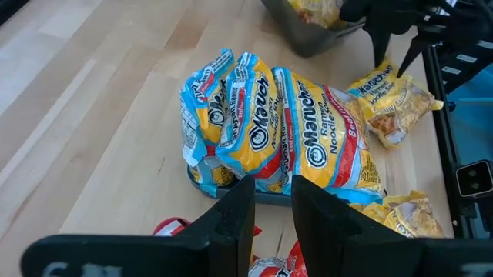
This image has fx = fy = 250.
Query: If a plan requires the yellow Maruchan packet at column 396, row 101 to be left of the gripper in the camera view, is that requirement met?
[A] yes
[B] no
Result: B
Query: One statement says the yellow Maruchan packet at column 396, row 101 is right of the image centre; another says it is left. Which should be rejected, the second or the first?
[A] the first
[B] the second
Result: B
